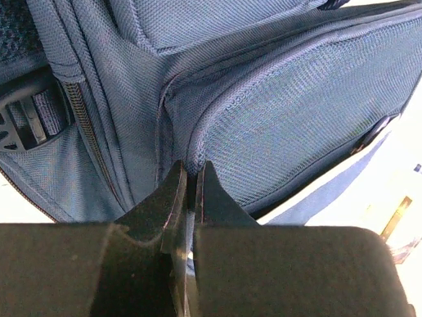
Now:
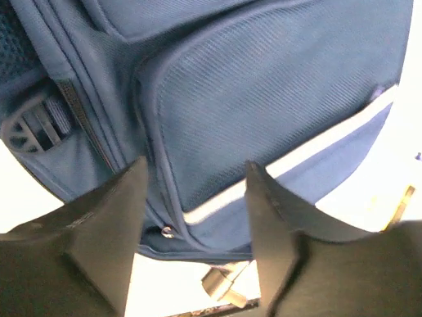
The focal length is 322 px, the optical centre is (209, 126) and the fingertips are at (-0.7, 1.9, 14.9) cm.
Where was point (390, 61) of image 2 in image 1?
[401, 92]
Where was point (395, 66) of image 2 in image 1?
[404, 98]
